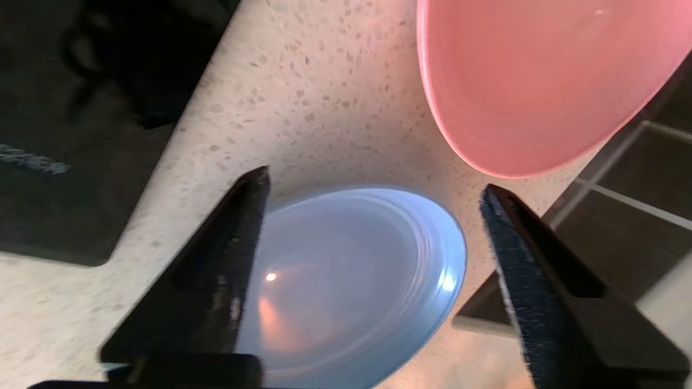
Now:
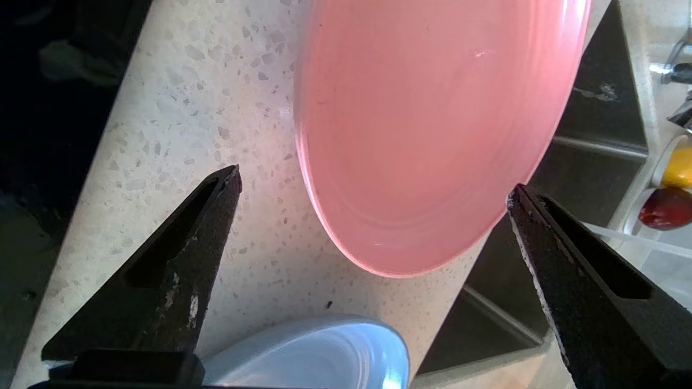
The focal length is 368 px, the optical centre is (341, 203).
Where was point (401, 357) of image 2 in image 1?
[460, 255]
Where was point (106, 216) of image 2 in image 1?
[253, 28]
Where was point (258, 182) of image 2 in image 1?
[373, 40]
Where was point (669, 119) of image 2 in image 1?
out of view
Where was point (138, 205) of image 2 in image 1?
[277, 28]
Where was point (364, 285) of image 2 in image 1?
[439, 184]
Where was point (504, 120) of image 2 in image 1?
[622, 46]
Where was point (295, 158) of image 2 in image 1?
[410, 27]
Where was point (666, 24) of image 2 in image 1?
out of view
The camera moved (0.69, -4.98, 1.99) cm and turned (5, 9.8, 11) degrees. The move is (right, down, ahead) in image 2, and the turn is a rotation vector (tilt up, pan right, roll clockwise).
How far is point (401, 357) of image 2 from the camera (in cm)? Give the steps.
Match in image 1: (460, 255)
Lens distortion: small
With the camera's turn undone = (460, 255) rotated by (-5, -9.8, -11) degrees = (405, 268)
Disparity in y = 268 − 357 = -89 px
Pixels from centre = 268 − 203 = 65 px
Depth = (focal length × move down − pixels from centre × move ahead) ÷ disparity = (368 × (-4.98) − 65 × 1.99) ÷ (-89) = (-1832.64 − 129.35) ÷ (-89) = -1961.99 ÷ (-89) = 22.0 cm
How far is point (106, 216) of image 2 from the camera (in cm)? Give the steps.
Match in image 1: (253, 28)
Lens distortion: small
With the camera's turn undone = (253, 28) rotated by (-5, -9.8, -11) degrees = (157, 82)
Disparity in y = 82 − 216 = -134 px
Pixels from centre = 82 − 203 = -121 px
Depth = (focal length × move down − pixels from centre × move ahead) ÷ disparity = (368 × (-4.98) − (-121) × 1.99) ÷ (-134) = (-1832.64 − (-240.79)) ÷ (-134) = -1591.85 ÷ (-134) = 11.9 cm
